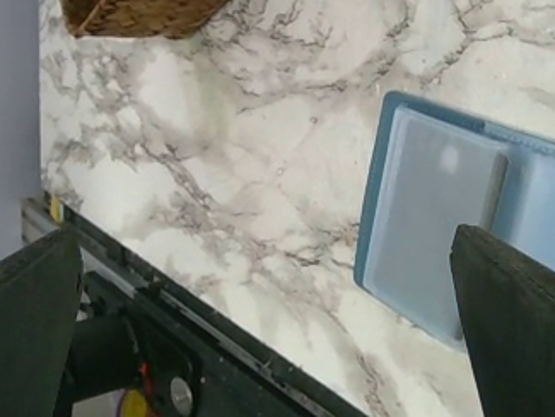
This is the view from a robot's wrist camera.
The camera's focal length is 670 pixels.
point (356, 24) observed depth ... 0.331 meters.
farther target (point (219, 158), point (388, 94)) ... Point (219, 158).
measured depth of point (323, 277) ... 0.379 meters.
